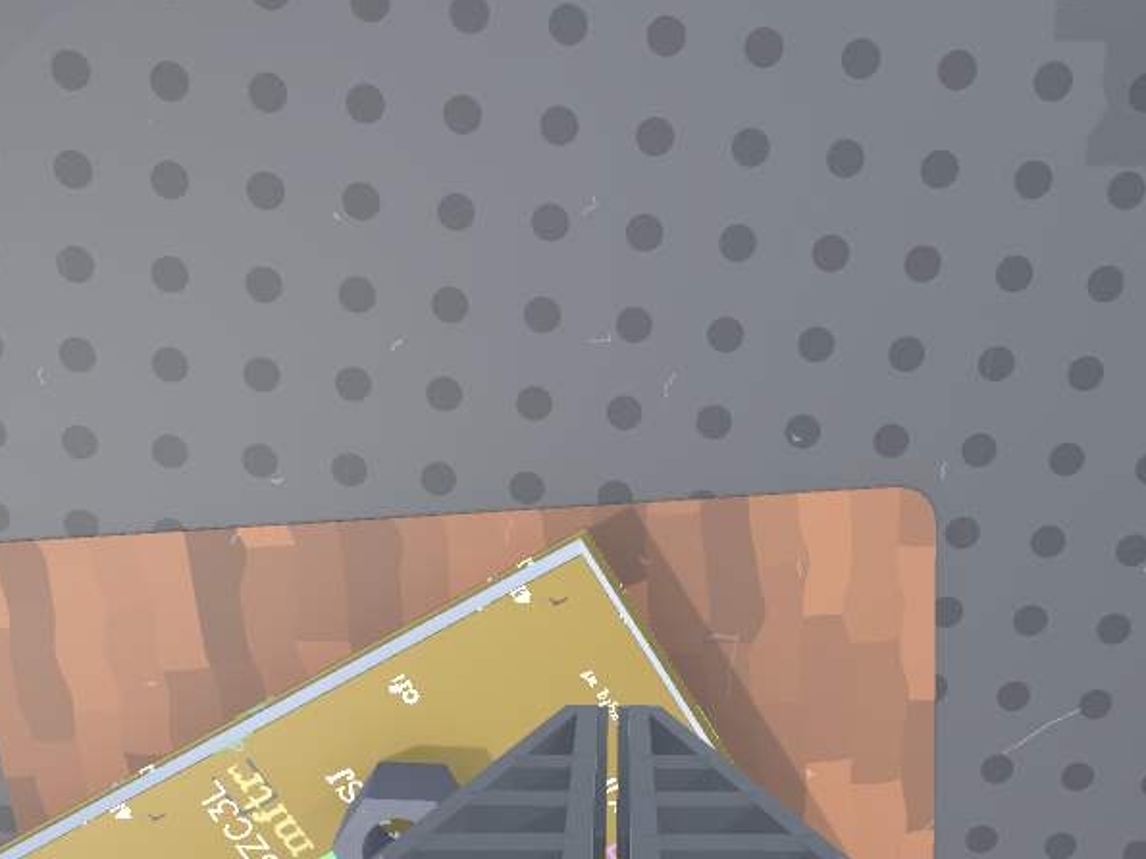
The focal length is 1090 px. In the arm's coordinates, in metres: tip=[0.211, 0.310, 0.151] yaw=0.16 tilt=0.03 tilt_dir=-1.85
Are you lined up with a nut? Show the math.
Nut: pixel (390, 800)
Spot straight below the gripper: (625, 392)
Error right in the image ≈ -0.048 m
Error up in the image ≈ -0.081 m
Image right, in the arm's axes = (cos(yaw), sin(yaw)) = (cos(0.16), sin(0.16)) = (0.987, 0.159)
Image up, in the arm's axes = (-sin(yaw), cos(yaw)) = (-0.159, 0.987)
Move = error right × image right + error up × image up = -0.048 × (0.987, 0.159) + (-0.081) × (-0.159, 0.987) = (-0.034, -0.088) m
Target = tip + move = (0.211, 0.310) + (-0.034, -0.088) = (0.177, 0.222) m
Distance to move = √((-0.034)² + (-0.088)²) = 0.094 m
Lined up (within 0.02 m)? 0.094 ≥ 0.02, so no
